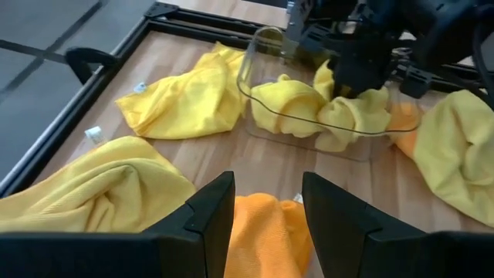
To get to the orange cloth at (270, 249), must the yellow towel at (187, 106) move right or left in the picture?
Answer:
right
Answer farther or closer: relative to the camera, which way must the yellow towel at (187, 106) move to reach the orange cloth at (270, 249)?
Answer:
closer
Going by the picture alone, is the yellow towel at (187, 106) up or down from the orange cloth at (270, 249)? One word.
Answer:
up
